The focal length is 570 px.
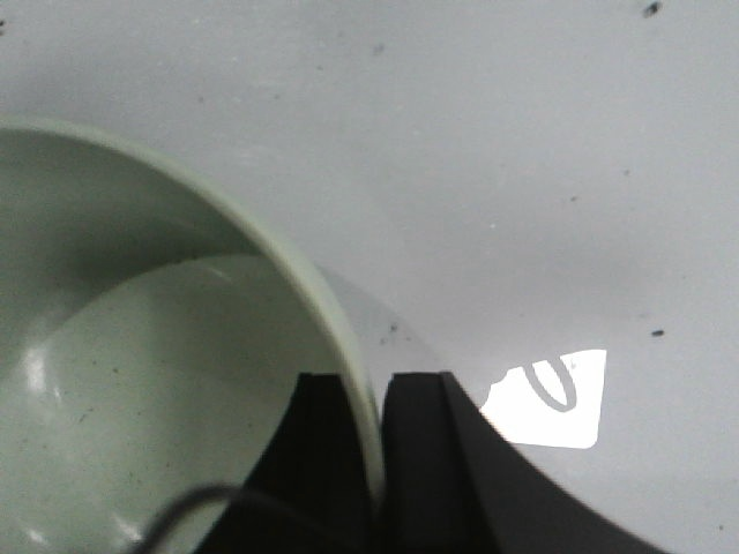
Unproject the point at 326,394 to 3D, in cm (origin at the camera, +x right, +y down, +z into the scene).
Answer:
(-0.7, 2.3, 10.2)

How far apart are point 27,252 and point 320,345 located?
0.079m

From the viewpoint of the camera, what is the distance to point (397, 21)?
0.490 feet

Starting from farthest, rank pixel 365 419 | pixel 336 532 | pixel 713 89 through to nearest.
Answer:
pixel 713 89
pixel 365 419
pixel 336 532

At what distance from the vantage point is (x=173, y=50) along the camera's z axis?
6.20 inches

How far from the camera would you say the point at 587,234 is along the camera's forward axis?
15.2 centimetres

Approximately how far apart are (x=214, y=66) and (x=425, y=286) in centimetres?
8.4

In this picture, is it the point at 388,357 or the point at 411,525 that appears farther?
the point at 388,357

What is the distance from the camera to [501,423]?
0.161 m

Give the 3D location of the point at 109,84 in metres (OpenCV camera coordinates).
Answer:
(-0.072, -0.050, 0.161)

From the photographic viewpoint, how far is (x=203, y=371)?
0.159m

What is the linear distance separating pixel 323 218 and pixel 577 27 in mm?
82

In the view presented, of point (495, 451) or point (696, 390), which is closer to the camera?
point (495, 451)

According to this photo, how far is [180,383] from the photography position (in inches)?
6.30

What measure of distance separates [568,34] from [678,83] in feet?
0.098

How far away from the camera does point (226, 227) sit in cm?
15.2

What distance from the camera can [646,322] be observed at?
0.503 feet

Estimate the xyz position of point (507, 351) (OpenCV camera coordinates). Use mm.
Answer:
(40, 25, 159)

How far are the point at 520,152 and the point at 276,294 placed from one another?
0.075 metres

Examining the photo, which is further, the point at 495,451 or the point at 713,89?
the point at 713,89

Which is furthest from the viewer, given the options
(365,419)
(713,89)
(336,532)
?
(713,89)

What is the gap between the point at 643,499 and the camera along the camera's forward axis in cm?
16.1

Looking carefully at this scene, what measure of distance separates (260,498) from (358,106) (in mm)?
108
